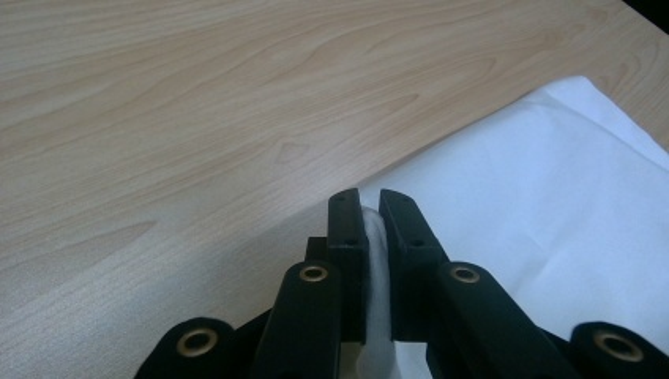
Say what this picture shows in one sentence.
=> A black gripper is pinching part of a white cloth that lies on a light wood-grain surface.
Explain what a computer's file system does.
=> A file system organizes how data is stored, named and found on a storage device.
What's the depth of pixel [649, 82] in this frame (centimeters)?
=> Roughly 32.5 centimeters
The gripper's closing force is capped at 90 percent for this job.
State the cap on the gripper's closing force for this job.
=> 90 percent
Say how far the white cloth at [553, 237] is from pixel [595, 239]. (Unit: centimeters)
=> Roughly 3.0 centimeters
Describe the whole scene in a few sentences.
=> A black two-fingered gripper reaches in from the bottom of the view, with a fold of white fabric held between its fingers. More of the white fabric spreads out to the right. The surface underneath is pale with a wood-grain pattern, and there is a dark area in the top right corner.
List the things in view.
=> A black gripper, a white cloth and a light wood-grain surface.
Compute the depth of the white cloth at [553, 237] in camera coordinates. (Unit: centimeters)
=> Roughly 18.5 centimeters
